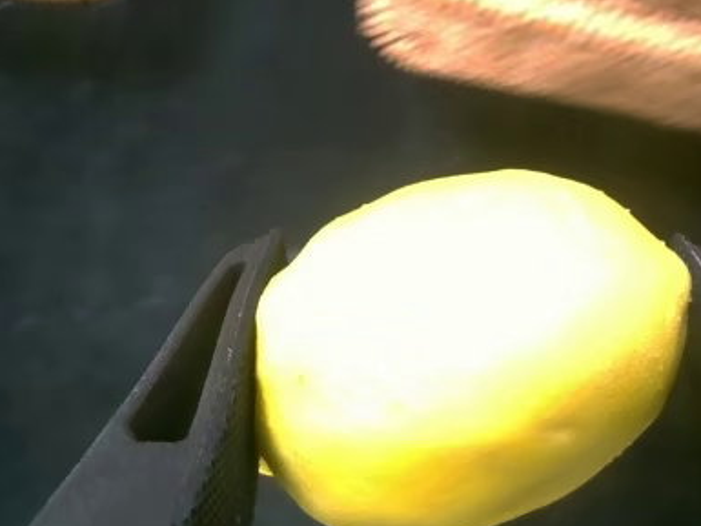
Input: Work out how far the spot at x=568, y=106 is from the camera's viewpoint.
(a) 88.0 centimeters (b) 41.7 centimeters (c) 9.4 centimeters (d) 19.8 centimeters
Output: d
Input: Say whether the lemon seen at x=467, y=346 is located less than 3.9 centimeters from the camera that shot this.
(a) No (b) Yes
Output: a
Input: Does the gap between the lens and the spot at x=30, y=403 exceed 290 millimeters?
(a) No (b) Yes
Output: a
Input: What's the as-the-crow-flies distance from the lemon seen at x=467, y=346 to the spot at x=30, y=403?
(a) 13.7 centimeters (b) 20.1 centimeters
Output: b
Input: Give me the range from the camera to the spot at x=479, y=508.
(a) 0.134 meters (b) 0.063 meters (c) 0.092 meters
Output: c
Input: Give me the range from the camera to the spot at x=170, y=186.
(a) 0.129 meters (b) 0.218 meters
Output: b
